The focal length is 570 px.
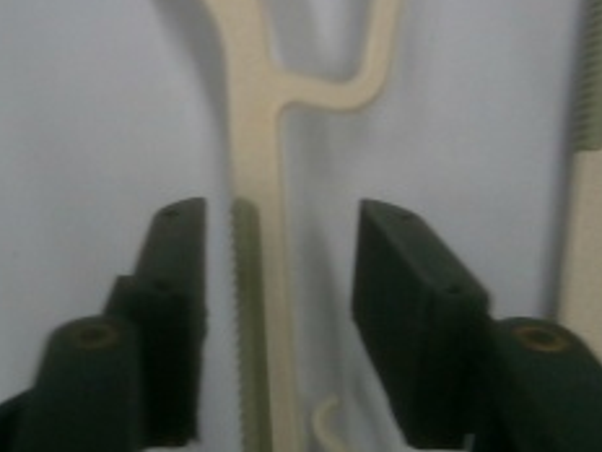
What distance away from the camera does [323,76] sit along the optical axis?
0.14 m

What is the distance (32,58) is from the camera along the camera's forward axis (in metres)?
0.15

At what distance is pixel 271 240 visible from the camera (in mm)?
121

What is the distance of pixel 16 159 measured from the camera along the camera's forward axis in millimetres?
144

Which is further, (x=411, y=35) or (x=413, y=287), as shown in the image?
(x=411, y=35)

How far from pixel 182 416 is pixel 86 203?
0.08 m

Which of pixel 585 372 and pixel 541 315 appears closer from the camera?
pixel 585 372

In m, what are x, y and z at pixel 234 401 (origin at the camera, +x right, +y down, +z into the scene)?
(-0.015, 0.040, 0.130)

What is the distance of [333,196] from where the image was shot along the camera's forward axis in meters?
0.14

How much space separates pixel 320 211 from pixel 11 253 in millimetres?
82

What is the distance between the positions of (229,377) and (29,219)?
0.07m

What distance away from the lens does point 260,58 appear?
0.13m

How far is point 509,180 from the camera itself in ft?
0.47

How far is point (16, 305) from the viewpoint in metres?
0.14

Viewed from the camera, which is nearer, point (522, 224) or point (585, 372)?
point (585, 372)

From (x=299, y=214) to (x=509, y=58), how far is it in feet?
0.21

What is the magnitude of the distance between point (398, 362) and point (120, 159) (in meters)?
0.09

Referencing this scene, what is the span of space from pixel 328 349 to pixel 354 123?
56 millimetres

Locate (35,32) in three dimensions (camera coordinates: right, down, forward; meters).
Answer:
(-0.074, -0.054, 0.146)

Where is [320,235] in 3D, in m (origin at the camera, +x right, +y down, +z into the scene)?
(0.004, 0.002, 0.141)

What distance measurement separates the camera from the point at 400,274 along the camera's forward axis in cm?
8.4
